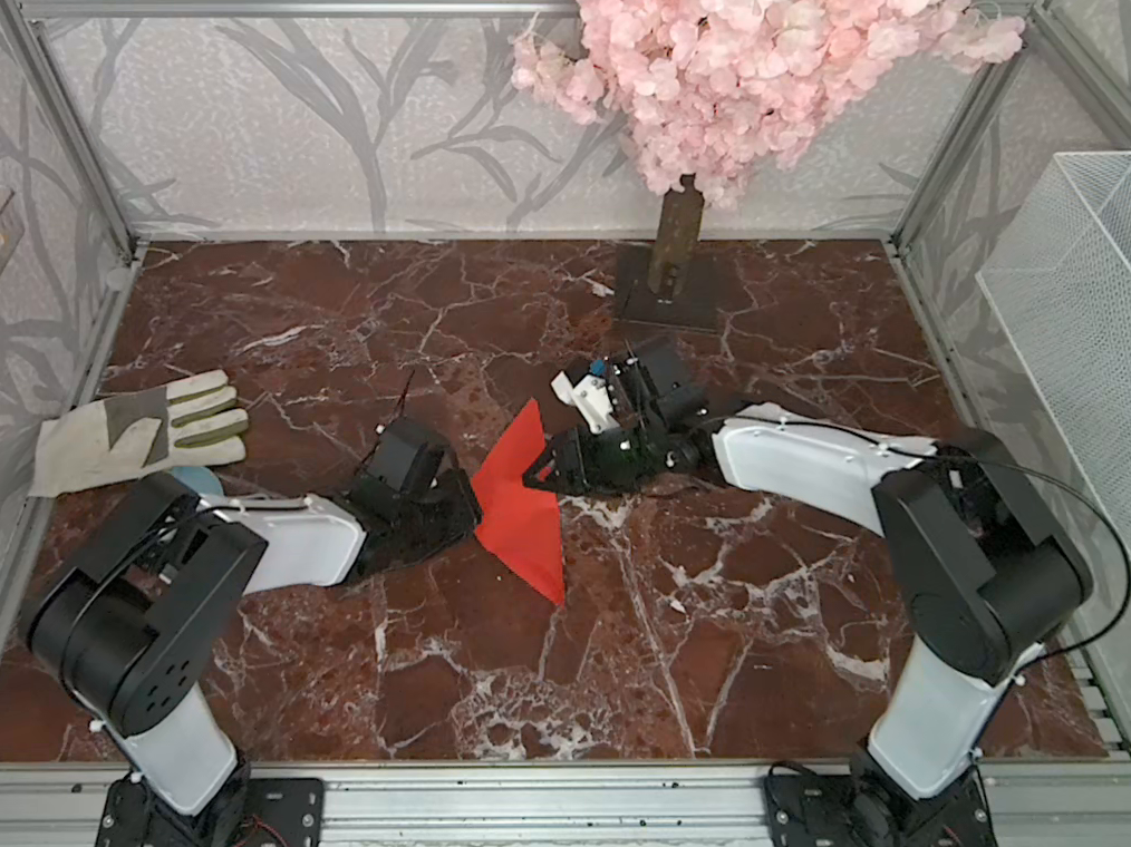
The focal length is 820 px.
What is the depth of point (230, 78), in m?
1.070
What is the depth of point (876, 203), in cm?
124.1
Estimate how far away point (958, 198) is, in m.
1.166
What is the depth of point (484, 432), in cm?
101.9
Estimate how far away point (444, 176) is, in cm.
119.1
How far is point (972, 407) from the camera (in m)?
1.093
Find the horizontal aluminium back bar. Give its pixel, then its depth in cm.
(44, 1), 95.4 cm
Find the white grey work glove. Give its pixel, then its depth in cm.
(195, 421), 101.9 cm
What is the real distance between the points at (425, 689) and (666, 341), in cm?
42.7
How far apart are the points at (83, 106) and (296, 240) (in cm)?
33.5
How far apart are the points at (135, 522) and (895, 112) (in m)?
1.067
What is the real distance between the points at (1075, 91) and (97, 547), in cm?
104.2
